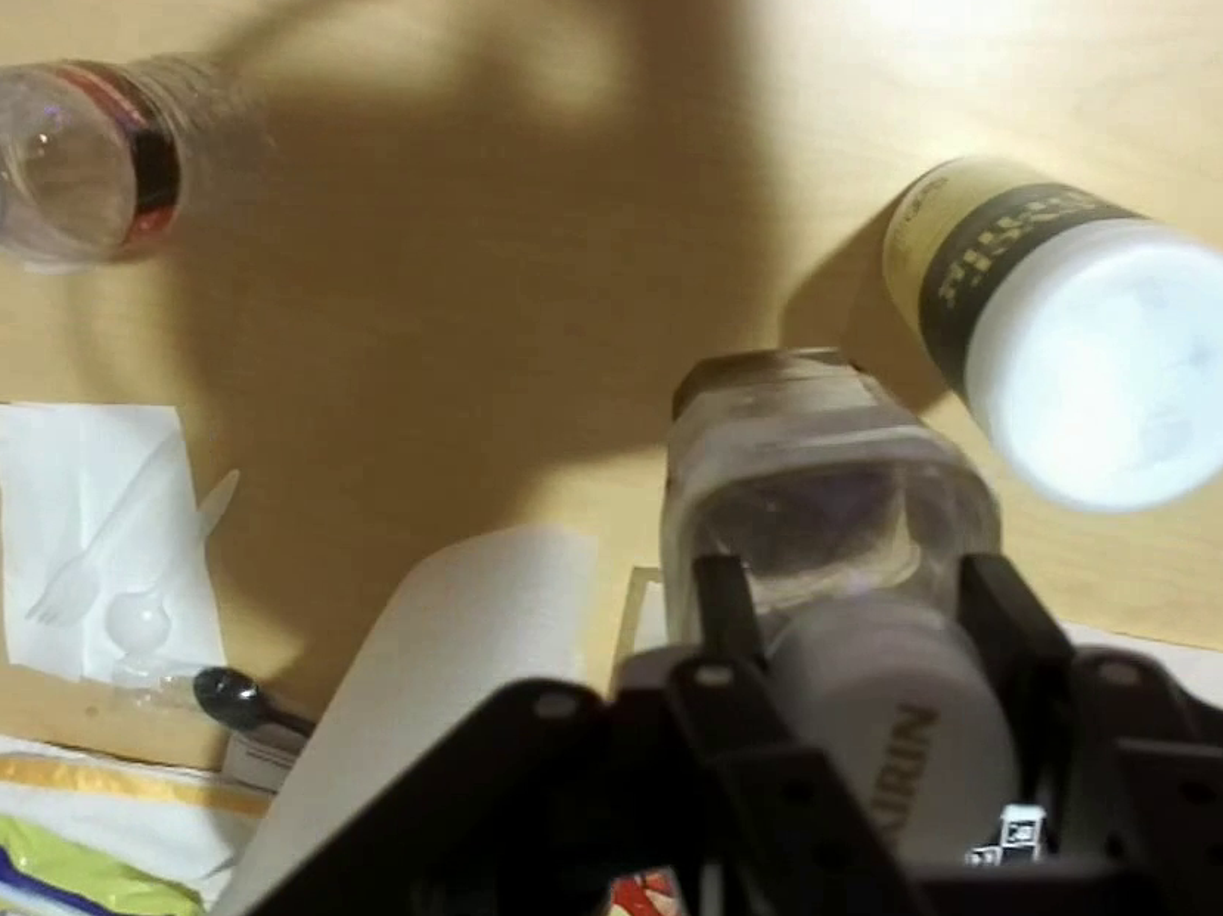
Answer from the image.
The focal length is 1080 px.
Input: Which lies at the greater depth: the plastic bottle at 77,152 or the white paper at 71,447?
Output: white paper
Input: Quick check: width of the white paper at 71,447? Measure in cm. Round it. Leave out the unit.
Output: 10
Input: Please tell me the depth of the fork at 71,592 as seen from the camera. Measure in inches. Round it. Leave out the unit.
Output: 23
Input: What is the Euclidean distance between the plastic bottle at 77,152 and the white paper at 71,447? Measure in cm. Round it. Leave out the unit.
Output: 25
